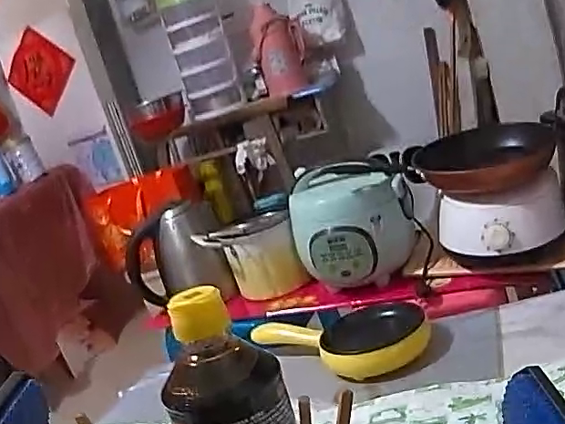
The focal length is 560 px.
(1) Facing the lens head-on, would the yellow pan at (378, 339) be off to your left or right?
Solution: Left
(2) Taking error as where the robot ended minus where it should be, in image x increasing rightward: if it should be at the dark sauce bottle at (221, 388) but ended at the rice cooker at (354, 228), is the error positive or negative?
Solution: Positive
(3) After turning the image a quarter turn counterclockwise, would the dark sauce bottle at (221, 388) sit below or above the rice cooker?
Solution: Below
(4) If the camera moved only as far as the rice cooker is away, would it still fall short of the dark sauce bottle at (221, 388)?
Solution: No
